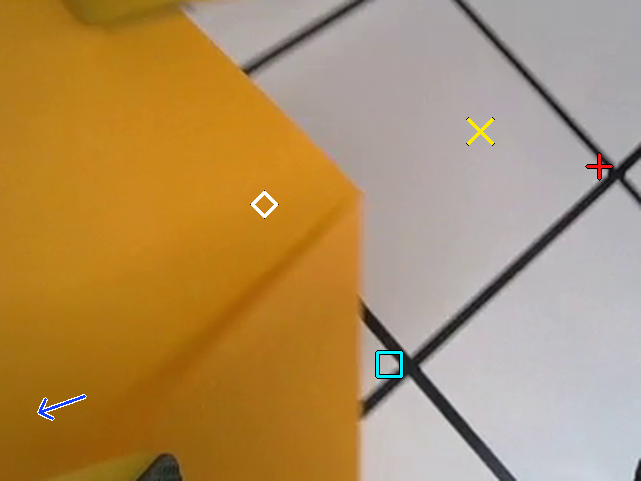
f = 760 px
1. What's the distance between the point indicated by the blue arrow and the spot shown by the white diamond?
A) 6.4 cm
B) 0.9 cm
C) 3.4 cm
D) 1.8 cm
A
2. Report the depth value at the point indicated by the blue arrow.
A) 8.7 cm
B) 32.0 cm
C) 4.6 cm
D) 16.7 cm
D
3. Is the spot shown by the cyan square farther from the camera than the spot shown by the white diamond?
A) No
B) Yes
B
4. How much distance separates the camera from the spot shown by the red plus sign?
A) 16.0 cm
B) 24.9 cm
B
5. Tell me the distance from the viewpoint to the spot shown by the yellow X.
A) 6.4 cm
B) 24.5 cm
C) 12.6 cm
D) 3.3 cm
B
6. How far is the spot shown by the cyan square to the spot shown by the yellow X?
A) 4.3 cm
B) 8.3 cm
B
